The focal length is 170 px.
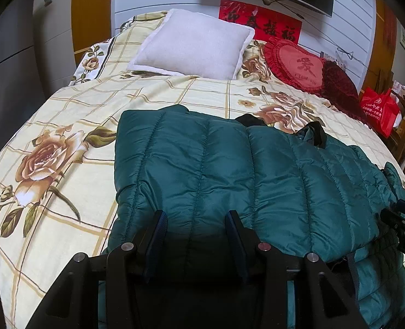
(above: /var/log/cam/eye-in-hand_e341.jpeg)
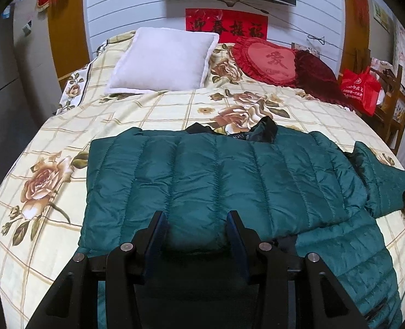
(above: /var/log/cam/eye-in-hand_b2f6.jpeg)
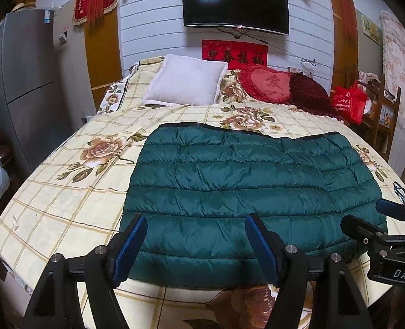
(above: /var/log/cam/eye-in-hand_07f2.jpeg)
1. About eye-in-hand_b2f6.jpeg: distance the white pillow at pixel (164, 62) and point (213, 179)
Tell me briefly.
It comes to 22.3 inches.
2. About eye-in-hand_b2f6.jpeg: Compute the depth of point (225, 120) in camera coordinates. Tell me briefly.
Somewhere near 14.8 inches.
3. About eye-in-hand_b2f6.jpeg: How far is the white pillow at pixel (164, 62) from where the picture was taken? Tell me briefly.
It's roughly 21.3 inches from the lens.
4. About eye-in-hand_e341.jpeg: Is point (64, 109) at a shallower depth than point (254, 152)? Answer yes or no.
no
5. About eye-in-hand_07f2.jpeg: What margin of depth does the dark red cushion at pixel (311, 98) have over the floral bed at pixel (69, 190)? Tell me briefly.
Roughly 26.9 inches.
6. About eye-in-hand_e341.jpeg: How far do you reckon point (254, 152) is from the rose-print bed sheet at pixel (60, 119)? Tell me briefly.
15.9 inches or so.
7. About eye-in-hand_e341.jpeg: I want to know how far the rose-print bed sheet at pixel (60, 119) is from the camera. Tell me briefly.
10.7 inches, roughly.
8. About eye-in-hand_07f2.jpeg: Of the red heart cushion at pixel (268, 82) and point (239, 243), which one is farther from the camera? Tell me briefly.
I'd go with the red heart cushion at pixel (268, 82).
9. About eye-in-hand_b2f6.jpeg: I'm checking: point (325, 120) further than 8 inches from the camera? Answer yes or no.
yes
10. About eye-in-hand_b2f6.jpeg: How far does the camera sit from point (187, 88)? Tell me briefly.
22.6 inches or so.
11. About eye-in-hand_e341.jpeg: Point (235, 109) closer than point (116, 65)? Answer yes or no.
yes
